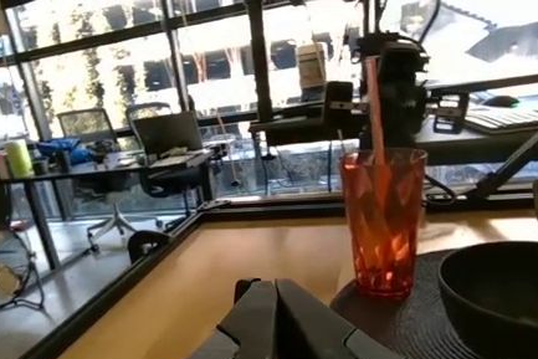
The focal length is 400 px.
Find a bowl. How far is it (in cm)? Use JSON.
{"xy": [488, 272], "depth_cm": 38.5}
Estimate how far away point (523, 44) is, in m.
2.711
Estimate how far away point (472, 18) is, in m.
2.751
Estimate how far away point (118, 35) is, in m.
3.347
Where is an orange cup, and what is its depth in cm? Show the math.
Location: (382, 186)
Opposite edges: (348, 224), (418, 224)
Size in the image = 418 - 348 = 70 px
Physical size ≈ 7.3 cm
Depth = focal length × physical size / size in the image = 400 × 7.3 / 70 = 41.7 cm
